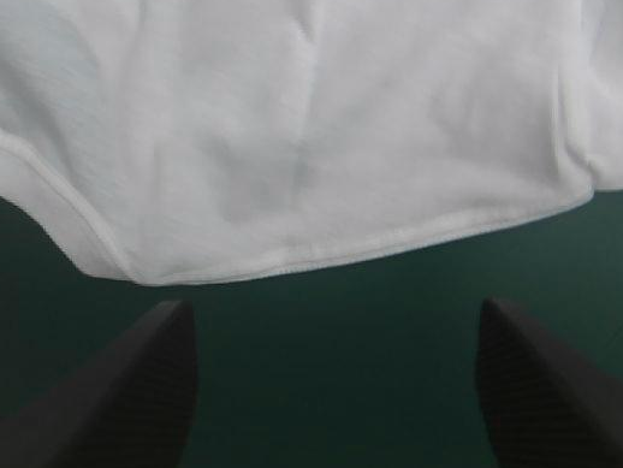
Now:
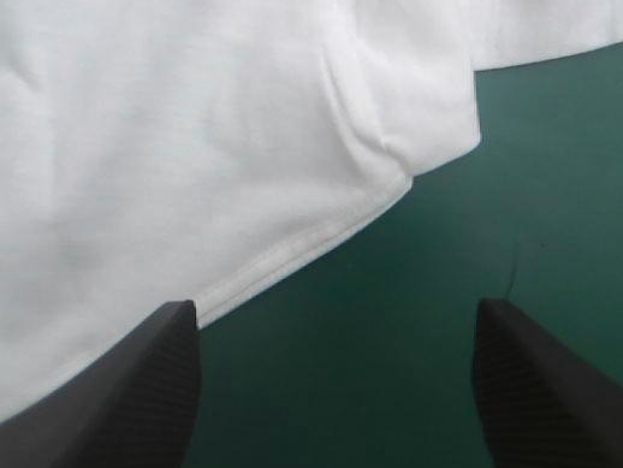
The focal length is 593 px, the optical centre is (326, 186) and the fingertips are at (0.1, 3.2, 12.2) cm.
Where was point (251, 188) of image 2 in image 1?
[455, 162]
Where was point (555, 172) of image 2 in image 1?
out of view
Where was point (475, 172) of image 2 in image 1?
out of view
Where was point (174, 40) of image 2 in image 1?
[432, 29]
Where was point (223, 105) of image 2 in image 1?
[454, 90]
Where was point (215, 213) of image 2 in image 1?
[419, 173]
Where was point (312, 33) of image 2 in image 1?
[552, 53]
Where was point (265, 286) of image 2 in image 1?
[441, 241]
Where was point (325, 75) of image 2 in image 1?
[555, 91]
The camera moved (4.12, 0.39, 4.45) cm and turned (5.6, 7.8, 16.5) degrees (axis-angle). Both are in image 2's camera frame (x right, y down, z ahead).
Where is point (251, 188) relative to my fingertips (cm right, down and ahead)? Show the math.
Same point in image 1: (455, 162)
Lens distortion: small
Corrected for the turn = (455, 162) rotated by (-5.6, -7.8, -16.5) degrees = (370, 196)
Parallax in x = 370 - 251 = 119 px
Pixels from centre = 370 - 326 = 44 px
Depth = (focal length * move right - pixels from centre * move ahead) / parallax = (593 * 4.12 - 44 * 4.45) / 119 = (2443.16 - 195.8) / 119 = 2247.36 / 119 = 18.9 cm
Right of the camera = (x - centre x) * depth / focal length = (251 - 326) * 18.9 / 593 = -2.4 cm
Down from the camera = (y - centre y) * depth / focal length = (188 - 186) * 18.9 / 593 = 0.1 cm
Offset = (right, down, depth) - fingertips = (-2.4, 0.1, 18.9) - (0.1, 3.2, 12.2) = (-2.5, -3.1, 6.7) cm
Between the fingers? no
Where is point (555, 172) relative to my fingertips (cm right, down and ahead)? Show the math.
Same point in image 1: out of view, so can't triangulate
Depth: about 19.8 cm
Right of the camera = (x - centre x) * depth / focal length = (555 - 326) * 19.8 / 593 = 7.6 cm
Down from the camera = (y - centre y) * depth / focal length = (172 - 186) * 19.8 / 593 = -0.5 cm
Offset = (right, down, depth) - fingertips = (7.6, -0.5, 19.8) - (0.1, 3.2, 12.2) = (7.5, -3.7, 7.6) cm
Between the fingers? no
